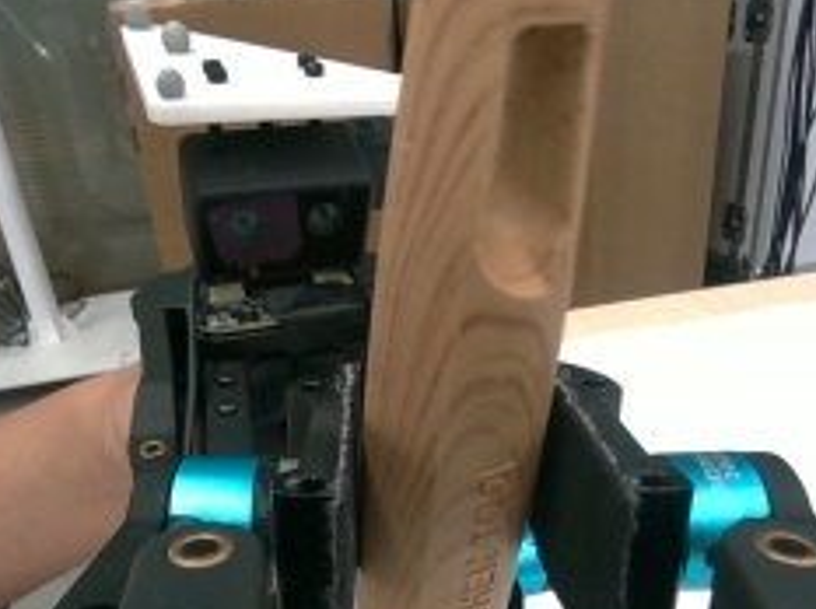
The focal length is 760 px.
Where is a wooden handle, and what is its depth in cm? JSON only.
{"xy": [495, 127], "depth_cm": 6.6}
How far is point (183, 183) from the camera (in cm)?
17.0
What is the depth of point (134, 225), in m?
2.57
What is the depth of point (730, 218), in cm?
210.3
